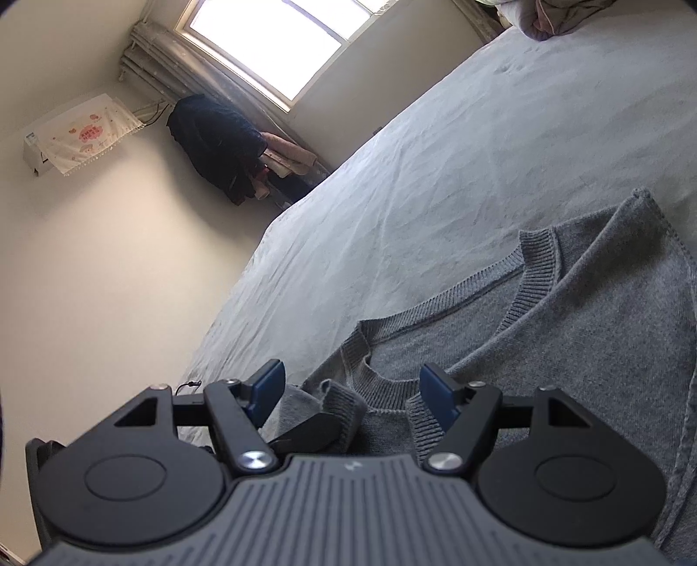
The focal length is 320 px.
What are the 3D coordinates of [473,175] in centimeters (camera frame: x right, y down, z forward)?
(13.2, -12.2, 31.8)

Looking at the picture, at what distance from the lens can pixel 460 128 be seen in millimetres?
446

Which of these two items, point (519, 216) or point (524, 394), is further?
point (519, 216)

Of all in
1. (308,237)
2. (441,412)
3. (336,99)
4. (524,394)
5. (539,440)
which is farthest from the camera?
(336,99)

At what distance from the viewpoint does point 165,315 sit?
5.213ft

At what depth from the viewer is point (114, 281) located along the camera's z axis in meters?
1.426

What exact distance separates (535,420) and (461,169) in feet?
1.137

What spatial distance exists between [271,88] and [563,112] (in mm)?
2357

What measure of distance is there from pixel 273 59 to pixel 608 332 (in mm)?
2529

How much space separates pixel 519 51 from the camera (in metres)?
0.476

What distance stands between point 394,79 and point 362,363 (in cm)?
204.3

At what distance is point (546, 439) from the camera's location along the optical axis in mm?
58

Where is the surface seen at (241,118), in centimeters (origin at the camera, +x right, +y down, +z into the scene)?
(-74.5, -116.1, 189.5)

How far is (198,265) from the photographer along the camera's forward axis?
6.105 feet

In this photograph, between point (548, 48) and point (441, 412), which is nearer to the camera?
point (441, 412)

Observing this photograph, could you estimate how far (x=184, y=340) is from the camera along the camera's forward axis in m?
1.606

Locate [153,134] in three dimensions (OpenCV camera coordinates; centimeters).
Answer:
(-150.5, -117.2, 191.3)

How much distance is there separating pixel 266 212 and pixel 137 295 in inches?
48.29

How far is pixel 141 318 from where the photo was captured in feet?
4.830

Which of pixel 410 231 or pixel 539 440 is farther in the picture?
pixel 410 231

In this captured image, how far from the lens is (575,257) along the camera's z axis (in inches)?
5.97

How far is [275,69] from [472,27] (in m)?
1.403

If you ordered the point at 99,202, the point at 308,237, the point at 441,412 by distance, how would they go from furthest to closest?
the point at 99,202 → the point at 308,237 → the point at 441,412
